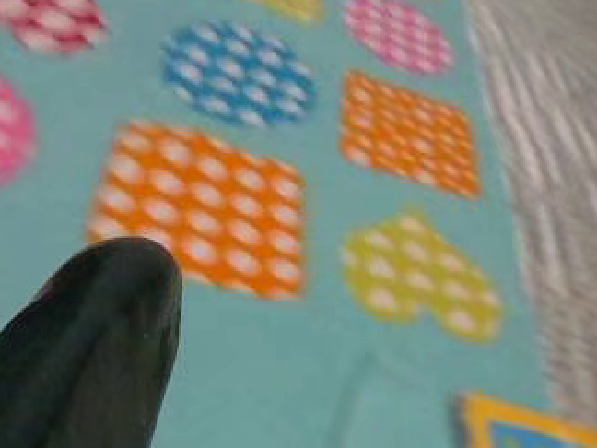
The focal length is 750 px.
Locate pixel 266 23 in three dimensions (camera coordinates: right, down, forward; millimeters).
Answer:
(-28, -184, 702)

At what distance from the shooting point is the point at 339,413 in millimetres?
422

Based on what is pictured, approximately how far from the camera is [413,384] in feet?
1.512

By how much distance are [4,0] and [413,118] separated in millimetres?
347

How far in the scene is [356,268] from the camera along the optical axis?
20.52 inches

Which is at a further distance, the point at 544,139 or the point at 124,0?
the point at 544,139

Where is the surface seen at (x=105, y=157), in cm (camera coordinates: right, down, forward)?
(-12.4, -4.2, 50.2)

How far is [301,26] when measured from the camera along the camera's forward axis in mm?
722

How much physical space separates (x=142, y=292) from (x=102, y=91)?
1.597ft

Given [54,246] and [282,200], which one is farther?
[282,200]

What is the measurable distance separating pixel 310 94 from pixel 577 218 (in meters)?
0.274

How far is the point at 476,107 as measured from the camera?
2.463ft

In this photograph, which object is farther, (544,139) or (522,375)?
(544,139)

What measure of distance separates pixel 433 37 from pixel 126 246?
2.529ft

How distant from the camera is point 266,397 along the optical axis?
413mm

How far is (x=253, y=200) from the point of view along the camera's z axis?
53.1 centimetres

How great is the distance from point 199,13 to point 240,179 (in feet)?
0.664

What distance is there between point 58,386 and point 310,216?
475 millimetres

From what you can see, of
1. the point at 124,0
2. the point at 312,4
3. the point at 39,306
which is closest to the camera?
the point at 39,306

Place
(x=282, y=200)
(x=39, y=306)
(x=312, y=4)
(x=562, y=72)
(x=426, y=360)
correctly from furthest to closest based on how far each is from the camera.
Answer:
(x=562, y=72), (x=312, y=4), (x=282, y=200), (x=426, y=360), (x=39, y=306)

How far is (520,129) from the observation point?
75.2cm

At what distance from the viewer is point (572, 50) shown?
3.129 feet

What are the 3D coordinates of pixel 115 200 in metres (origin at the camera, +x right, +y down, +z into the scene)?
(-0.113, -0.014, 0.481)
